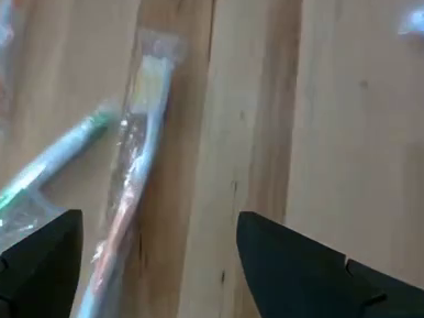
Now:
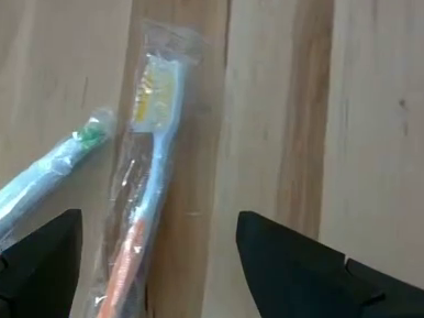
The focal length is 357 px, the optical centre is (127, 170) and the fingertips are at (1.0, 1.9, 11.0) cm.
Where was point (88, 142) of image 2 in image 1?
[97, 123]
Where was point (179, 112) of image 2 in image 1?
[166, 99]
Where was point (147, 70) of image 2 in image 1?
[142, 67]
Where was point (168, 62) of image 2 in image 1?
[157, 60]
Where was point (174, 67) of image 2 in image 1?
[161, 64]
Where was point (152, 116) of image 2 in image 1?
[145, 100]
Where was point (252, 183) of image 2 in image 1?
[229, 156]
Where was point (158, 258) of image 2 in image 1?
[151, 210]
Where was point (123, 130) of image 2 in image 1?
[124, 115]
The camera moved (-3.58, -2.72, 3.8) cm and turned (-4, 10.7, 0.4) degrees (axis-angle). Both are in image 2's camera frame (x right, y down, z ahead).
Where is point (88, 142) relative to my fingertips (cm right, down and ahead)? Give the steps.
Match in image 1: (97, 123)
Lens distortion: small
With the camera's turn undone = (97, 123) rotated by (4, -10.7, -0.4) degrees = (27, 96)
Parallax in x = 27 - 88 = -61 px
Pixels from centre = 27 - 127 = -100 px
Depth = (focal length × move right - pixels from centre × move ahead) / parallax = (357 × (-3.58) - (-100) × 3.8) / (-61) = (-1278.06 - (-380)) / (-61) = -898.06 / (-61) = 14.7 cm
Right of the camera = (x - centre x) × depth / focal length = (88 - 127) × 14.7 / 357 = -1.6 cm
Down from the camera = (y - centre y) × depth / focal length = (142 - 170) × 14.7 / 357 = -1.2 cm
Offset = (right, down, depth) - fingertips = (-1.6, -1.2, 14.7) - (1.0, 1.9, 11.0) = (-2.6, -3.1, 3.7) cm
Would closing now pinch that exact spot? no
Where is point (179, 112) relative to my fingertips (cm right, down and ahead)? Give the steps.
Match in image 1: (166, 99)
Lens distortion: small
With the camera's turn undone = (166, 99) rotated by (4, -10.7, -0.4) degrees = (99, 73)
Parallax in x = 99 - 179 = -80 px
Pixels from centre = 99 - 127 = -28 px
Depth = (focal length × move right - pixels from centre × move ahead) / parallax = (357 × (-3.58) - (-28) × 3.8) / (-80) = (-1278.06 - (-106.4)) / (-80) = -1171.66 / (-80) = 14.6 cm
Right of the camera = (x - centre x) × depth / focal length = (179 - 127) × 14.6 / 357 = 2.1 cm
Down from the camera = (y - centre y) × depth / focal length = (112 - 170) × 14.6 / 357 = -2.4 cm
Offset = (right, down, depth) - fingertips = (2.1, -2.4, 14.6) - (1.0, 1.9, 11.0) = (1.1, -4.3, 3.6) cm
Would closing now pinch that exact spot? no
